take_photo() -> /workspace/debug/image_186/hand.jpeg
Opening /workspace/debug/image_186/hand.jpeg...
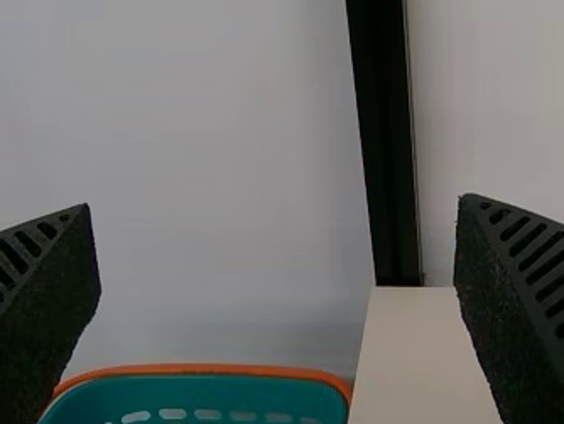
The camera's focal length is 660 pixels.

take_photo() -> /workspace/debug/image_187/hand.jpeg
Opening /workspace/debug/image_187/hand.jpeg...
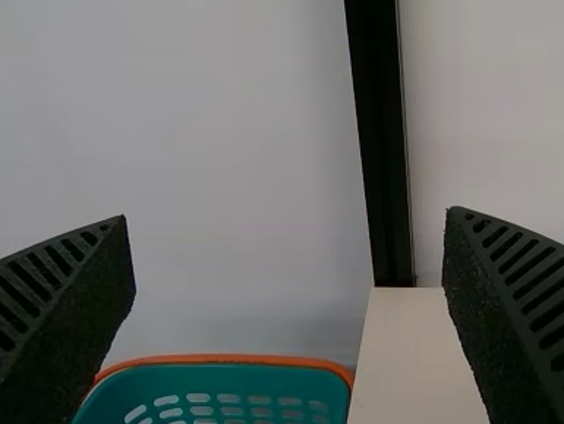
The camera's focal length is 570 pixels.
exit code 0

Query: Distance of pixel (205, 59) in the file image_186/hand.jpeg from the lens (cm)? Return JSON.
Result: {"result_cm": 56.4}
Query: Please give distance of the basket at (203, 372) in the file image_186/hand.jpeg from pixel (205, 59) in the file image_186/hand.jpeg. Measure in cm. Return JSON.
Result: {"result_cm": 27.6}
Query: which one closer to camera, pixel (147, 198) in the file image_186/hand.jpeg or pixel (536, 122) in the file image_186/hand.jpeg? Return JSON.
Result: {"result": "pixel (536, 122) in the file image_186/hand.jpeg"}
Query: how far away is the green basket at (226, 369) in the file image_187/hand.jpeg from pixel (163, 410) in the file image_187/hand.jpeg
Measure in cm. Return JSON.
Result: {"result_cm": 9.9}
